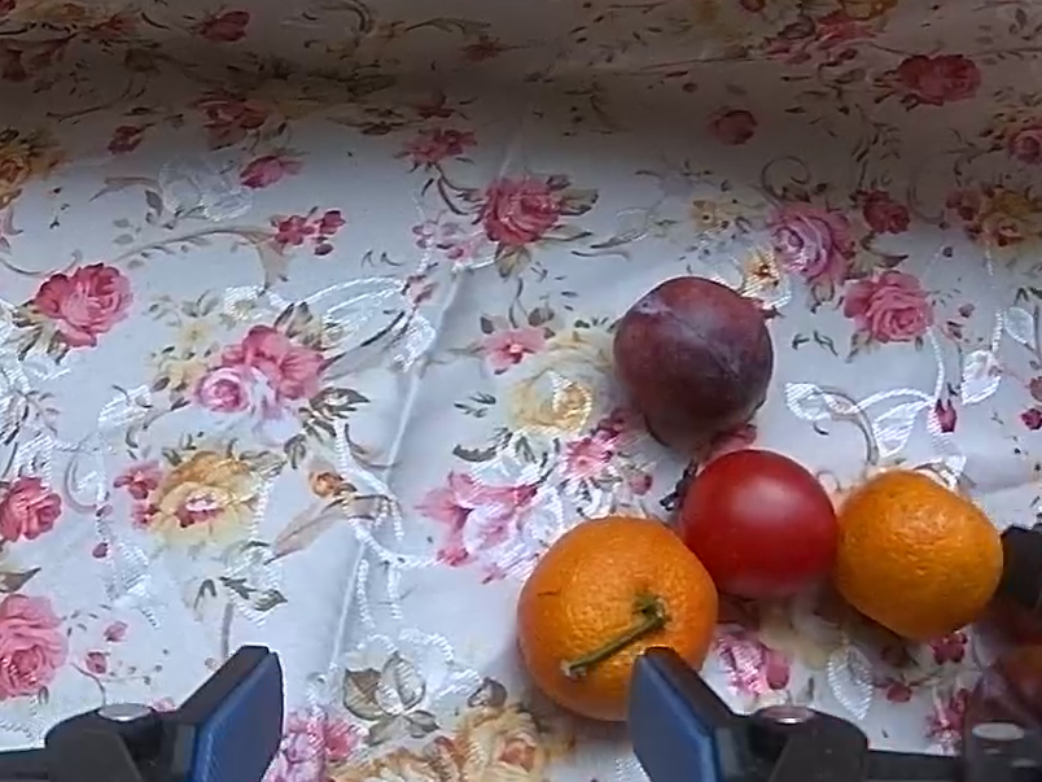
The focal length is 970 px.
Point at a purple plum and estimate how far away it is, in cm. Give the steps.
Position in the image: (695, 363)
Edges: (631, 411), (762, 306)
Span in the image = sqrt((762 - 631)^2 + (411 - 306)^2) = 168 px
Physical span: about 4.0 cm
Depth = focal length * physical span / span in the image = 970 * 4.0 / 168 = 23.1 cm
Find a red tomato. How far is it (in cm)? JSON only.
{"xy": [760, 519], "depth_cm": 20.8}
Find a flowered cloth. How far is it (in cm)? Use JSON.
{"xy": [66, 402], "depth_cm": 22.9}
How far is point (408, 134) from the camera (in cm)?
26.4
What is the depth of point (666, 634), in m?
0.19
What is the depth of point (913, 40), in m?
0.23
